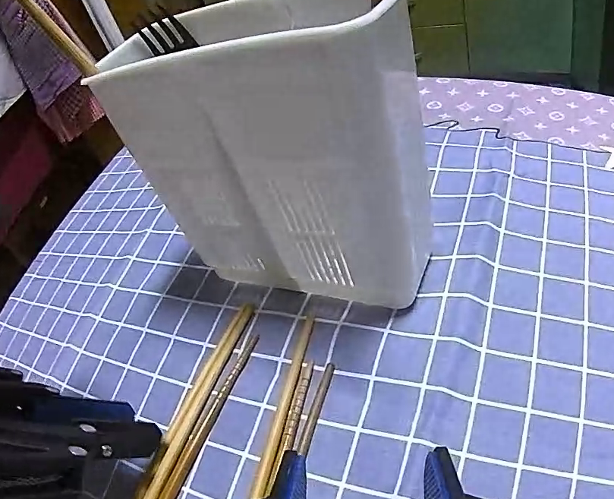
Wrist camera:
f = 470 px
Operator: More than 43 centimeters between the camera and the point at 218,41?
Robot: no
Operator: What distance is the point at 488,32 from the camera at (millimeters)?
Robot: 1493
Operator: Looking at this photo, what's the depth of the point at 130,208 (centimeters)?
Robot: 40.7
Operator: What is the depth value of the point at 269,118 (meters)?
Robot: 0.173
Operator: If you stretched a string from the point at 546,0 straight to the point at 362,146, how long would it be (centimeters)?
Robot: 166.1
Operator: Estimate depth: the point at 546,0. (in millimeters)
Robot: 1336
